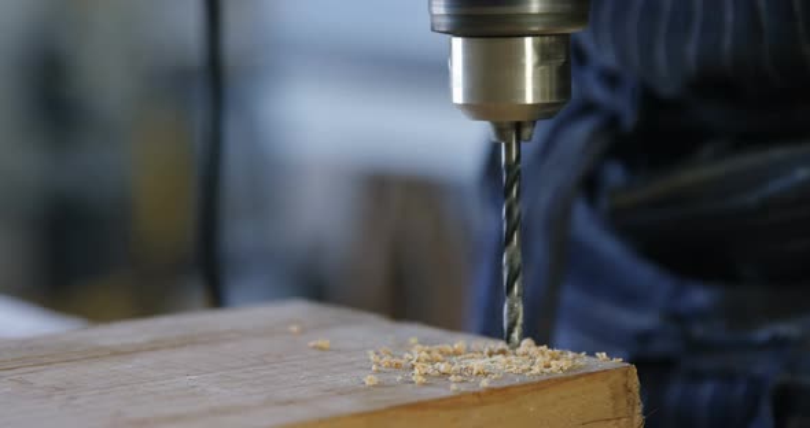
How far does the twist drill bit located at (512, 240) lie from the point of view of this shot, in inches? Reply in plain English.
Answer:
The distance from the camera to the twist drill bit located at (512, 240) is 27.9 in.
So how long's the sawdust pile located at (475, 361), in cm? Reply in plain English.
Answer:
At its longest, the sawdust pile located at (475, 361) measures roughly 7.5 cm.
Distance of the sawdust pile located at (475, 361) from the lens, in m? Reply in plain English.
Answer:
The depth of the sawdust pile located at (475, 361) is 0.701 m.
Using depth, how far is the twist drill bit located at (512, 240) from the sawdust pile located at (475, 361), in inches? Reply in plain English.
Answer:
The Euclidean distance from the twist drill bit located at (512, 240) to the sawdust pile located at (475, 361) measures 1.8 in.
